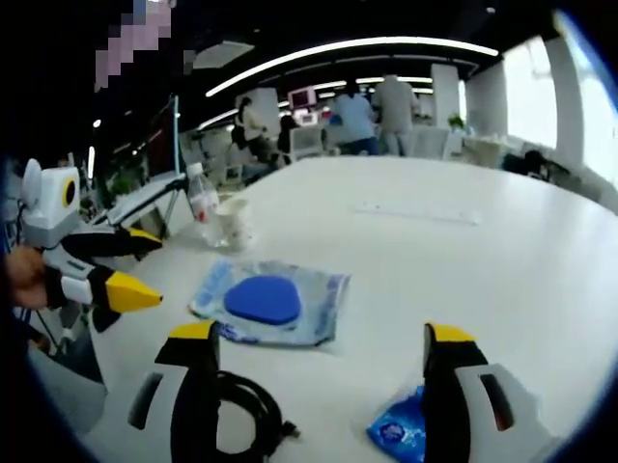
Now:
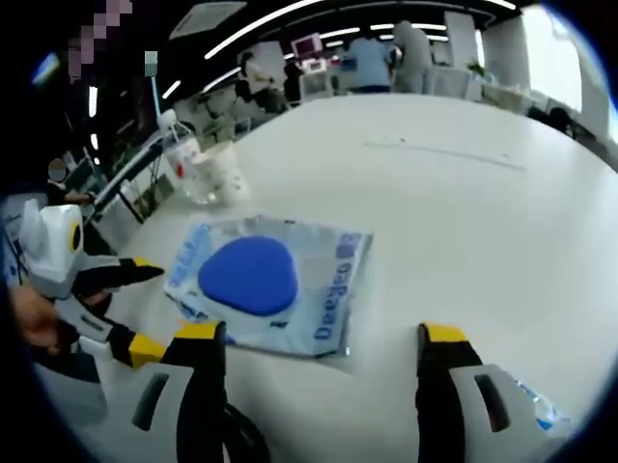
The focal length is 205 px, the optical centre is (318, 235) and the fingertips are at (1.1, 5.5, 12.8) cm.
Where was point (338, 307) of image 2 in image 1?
[329, 316]
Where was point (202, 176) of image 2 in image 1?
[222, 224]
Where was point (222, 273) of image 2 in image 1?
[244, 298]
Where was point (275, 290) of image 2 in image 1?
[286, 308]
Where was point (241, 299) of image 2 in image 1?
[260, 314]
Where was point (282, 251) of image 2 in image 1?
[290, 285]
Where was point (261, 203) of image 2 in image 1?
[269, 249]
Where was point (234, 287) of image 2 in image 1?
[256, 307]
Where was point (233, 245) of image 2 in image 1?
[251, 280]
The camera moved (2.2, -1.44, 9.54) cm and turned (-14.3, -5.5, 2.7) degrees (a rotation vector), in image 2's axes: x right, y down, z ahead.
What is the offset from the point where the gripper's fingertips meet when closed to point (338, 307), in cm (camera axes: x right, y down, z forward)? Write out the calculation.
Match in image 1: (329, 316)
Lens distortion: small
Without the rotation = (329, 316) rotated by (14.3, 5.5, -2.7) degrees = (350, 261)
Disparity in y = 261 − 307 = -46 px
Pixels from centre = 261 − 235 = 26 px
Depth = (focal length × move down − pixels from centre × move ahead) / disparity = (205 × (-1.44) − 26 × 9.54) / (-46) = (-295.2 − 248.04) / (-46) = -543.24 / (-46) = 11.8 cm
Right of the camera ≈ 1.2 cm
Down from the camera ≈ 4.4 cm
From the fingertips = (right, down, depth) − fingertips = (1.2, 4.4, 11.8) − (1.1, 5.5, 12.8) = (0.1, -1.1, -1.0) cm
Between the fingers? maybe
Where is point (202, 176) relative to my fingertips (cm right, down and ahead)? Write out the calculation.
Match in image 1: (222, 224)
Lens distortion: too large to triangulate
Depth ≈ 24.7 cm
Right of the camera ≈ -16.4 cm
Down from the camera ≈ -8.4 cm
From the fingertips = (right, down, depth) − fingertips = (-16.4, -8.4, 24.7) − (1.1, 5.5, 12.8) = (-17.5, -13.9, 11.9) cm
Between the fingers? no
